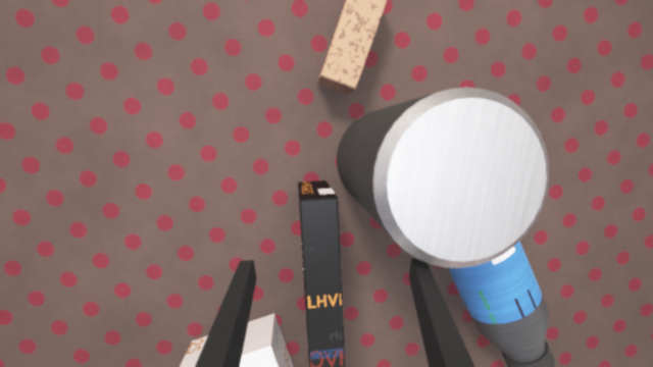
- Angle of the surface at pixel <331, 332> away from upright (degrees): 90
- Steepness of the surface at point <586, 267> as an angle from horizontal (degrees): 0
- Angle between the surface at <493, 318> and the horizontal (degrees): 43
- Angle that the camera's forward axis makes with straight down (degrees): 9
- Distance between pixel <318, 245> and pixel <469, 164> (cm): 8.5
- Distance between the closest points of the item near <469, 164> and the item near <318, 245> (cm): 0.9
